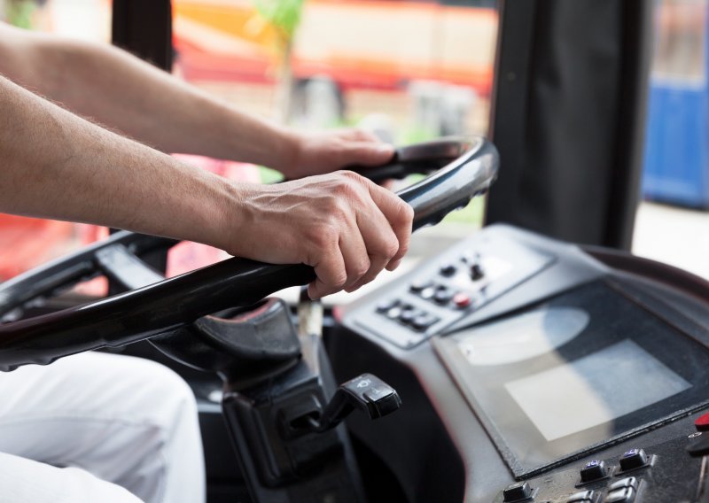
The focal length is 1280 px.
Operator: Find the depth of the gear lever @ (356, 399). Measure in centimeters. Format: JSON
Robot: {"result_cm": 108.9}
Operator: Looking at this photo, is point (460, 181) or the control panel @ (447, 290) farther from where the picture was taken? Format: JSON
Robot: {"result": "control panel @ (447, 290)"}
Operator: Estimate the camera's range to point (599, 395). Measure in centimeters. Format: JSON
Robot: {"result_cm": 115.1}
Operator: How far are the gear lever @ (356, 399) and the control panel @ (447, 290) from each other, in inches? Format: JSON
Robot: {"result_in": 13.8}
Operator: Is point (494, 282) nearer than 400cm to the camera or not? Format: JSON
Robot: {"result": true}
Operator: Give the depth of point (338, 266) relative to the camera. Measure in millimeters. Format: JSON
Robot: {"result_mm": 1020}
